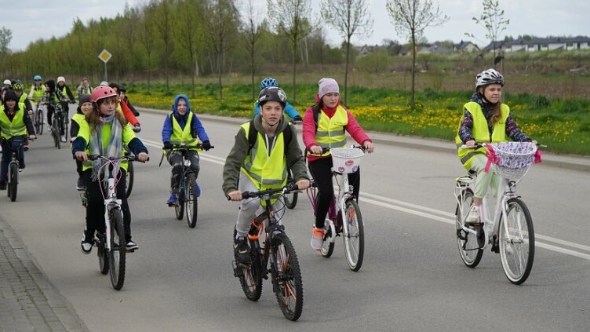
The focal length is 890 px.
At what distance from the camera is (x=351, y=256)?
314 inches

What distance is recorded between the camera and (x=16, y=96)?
13.6 meters

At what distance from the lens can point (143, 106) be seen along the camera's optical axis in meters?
46.3

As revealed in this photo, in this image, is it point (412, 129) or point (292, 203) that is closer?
point (292, 203)

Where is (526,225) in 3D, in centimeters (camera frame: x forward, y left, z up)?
(683, -177, -46)

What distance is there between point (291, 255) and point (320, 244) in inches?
97.3

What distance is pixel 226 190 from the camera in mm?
6218

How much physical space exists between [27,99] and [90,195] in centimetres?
1145

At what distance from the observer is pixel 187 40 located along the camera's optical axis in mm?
58449

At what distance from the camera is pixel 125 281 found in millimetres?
7826

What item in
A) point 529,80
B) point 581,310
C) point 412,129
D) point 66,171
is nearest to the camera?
point 581,310

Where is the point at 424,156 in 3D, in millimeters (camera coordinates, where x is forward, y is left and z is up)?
(18236, -2650, 192)

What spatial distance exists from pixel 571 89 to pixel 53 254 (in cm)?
2820

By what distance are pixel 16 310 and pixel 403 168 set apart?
1060 centimetres

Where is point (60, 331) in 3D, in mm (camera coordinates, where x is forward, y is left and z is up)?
(5888, 1549, -1091)

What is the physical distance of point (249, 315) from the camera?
6.51m

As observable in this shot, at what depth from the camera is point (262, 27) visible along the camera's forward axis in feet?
151

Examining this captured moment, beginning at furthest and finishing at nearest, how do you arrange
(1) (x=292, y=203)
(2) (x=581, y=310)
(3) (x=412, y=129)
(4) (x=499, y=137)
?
(3) (x=412, y=129) > (1) (x=292, y=203) > (4) (x=499, y=137) > (2) (x=581, y=310)

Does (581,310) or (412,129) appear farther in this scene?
(412,129)

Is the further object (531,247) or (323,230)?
(323,230)

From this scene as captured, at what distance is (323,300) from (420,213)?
14.5ft

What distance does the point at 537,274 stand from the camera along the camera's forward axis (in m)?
7.51

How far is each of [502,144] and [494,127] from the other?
2.44 ft
